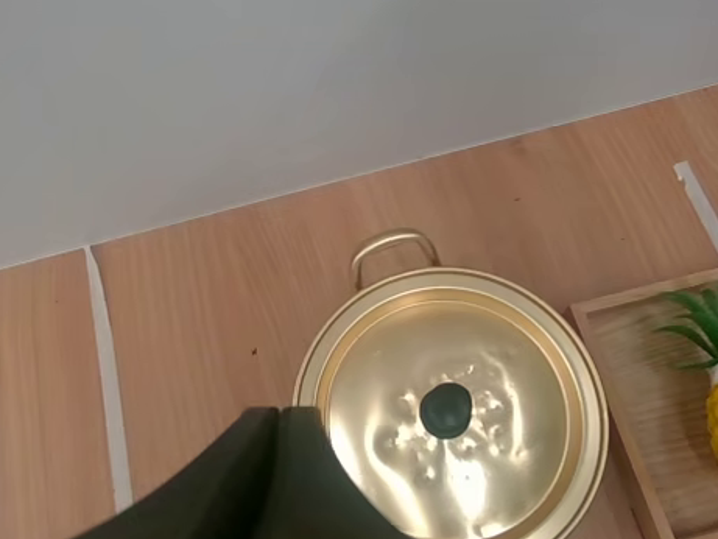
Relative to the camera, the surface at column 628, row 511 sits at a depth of 14.6in.
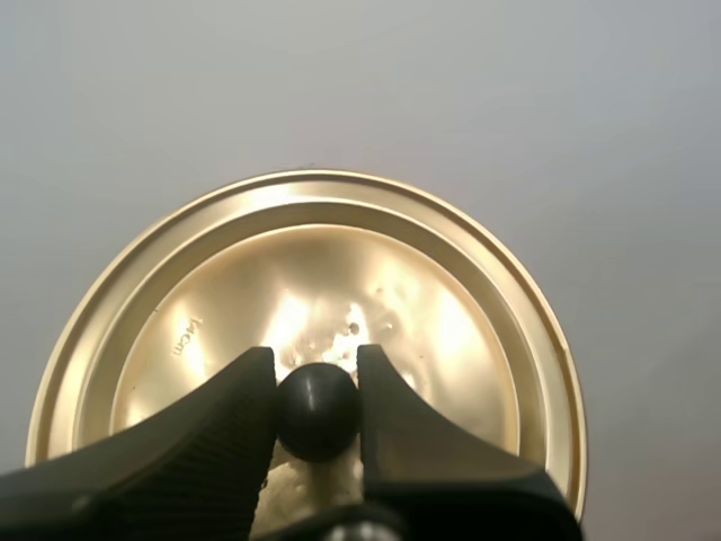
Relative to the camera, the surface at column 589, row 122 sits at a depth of 11.3in.
